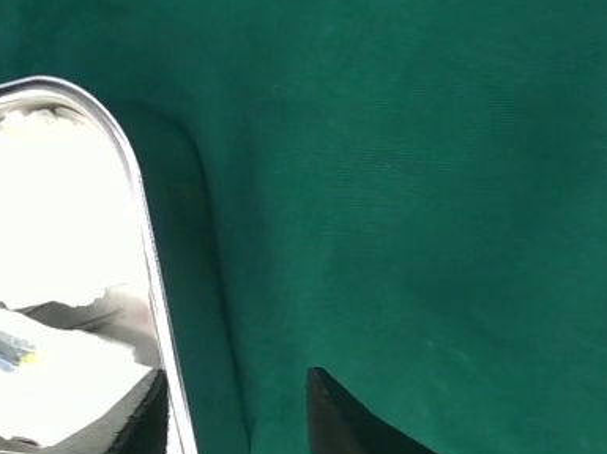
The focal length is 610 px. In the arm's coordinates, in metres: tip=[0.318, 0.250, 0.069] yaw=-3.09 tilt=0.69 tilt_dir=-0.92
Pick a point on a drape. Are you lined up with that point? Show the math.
Drape: at (454, 158)
Where the gripper would land if lowered straight down: (306, 317)
Error right in the image ≈ 0.040 m
Error up in the image ≈ 0.051 m
Image right, in the arm's axes = (cos(yaw), sin(yaw)) = (cos(-3.09), sin(-3.09)) = (-0.999, -0.052)
Image up, in the arm's axes = (-sin(yaw), cos(yaw)) = (0.052, -0.999)
Move = error right * image right + error up * image up = 0.040 * (-0.999, -0.052) + 0.051 * (0.052, -0.999) = (-0.037, -0.053) m
Target = tip + move = (0.318, 0.250) + (-0.037, -0.053) = (0.281, 0.197) m
Length of the move = sqrt((-0.037)^2 + (-0.053)^2) = 0.065 m
Lined up (within 0.02 m)? 0.065 >= 0.02, so no
